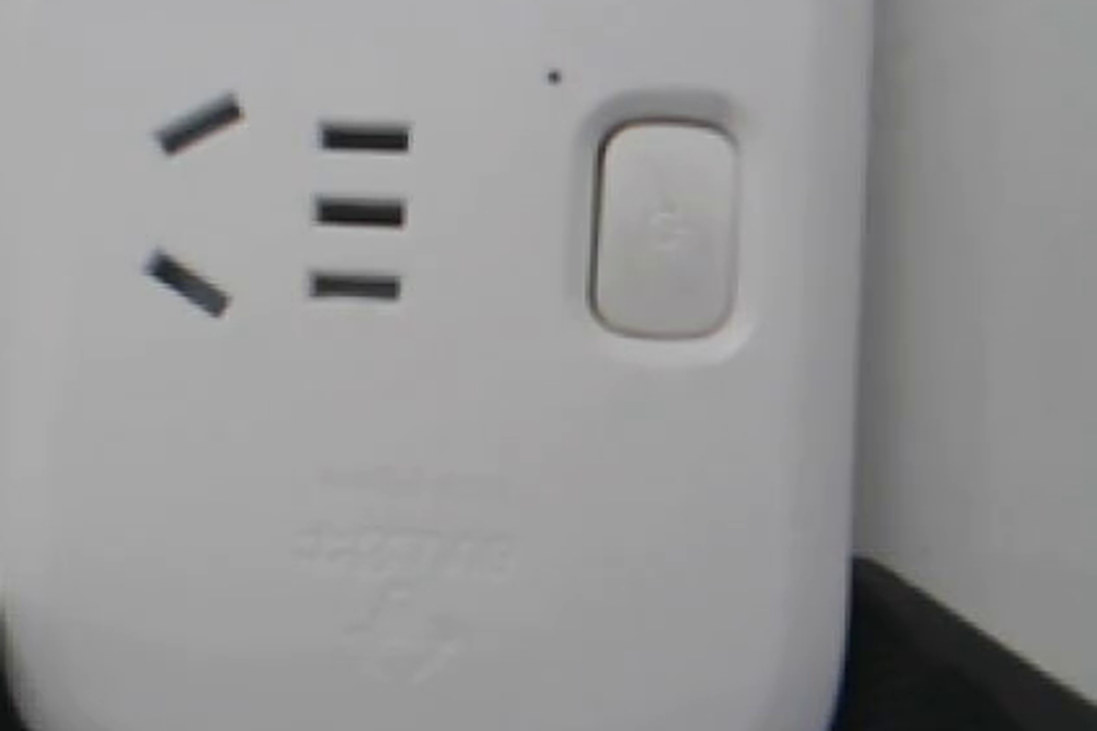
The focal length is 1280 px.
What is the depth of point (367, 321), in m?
0.104
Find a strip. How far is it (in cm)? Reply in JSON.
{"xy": [417, 448], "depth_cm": 10.3}
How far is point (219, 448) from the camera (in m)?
0.104
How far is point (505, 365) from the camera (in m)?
0.102
